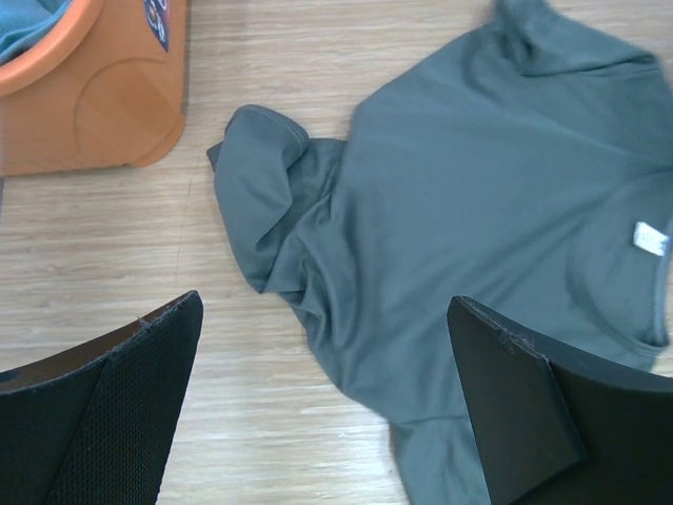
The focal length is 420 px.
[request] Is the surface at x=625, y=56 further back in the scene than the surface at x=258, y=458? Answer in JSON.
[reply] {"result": true}
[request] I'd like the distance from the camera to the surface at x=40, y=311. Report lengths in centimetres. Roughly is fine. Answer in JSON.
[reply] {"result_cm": 37}
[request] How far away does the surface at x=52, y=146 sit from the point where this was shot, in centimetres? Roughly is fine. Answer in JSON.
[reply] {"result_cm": 32}
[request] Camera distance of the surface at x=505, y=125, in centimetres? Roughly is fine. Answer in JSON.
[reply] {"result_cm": 40}
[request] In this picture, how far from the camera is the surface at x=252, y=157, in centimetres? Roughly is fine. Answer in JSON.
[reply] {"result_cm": 37}
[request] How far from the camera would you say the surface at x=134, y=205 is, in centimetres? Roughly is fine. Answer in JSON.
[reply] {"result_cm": 39}
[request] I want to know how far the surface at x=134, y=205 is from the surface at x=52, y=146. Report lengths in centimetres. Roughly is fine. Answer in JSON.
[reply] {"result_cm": 9}
